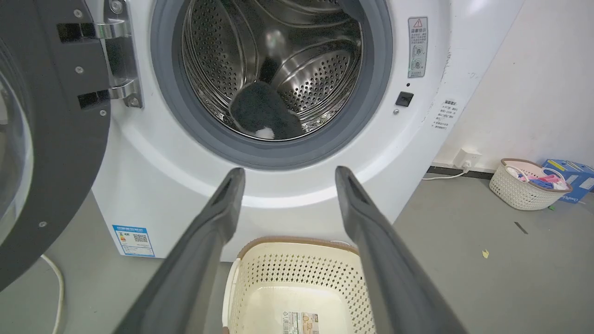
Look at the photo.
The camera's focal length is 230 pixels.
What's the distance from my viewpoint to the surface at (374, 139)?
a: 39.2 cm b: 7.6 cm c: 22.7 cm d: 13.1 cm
a
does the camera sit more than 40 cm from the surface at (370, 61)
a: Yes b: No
b
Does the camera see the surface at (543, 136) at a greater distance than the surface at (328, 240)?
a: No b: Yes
b
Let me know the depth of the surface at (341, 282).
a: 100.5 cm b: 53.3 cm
b
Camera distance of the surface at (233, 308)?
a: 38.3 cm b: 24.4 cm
a
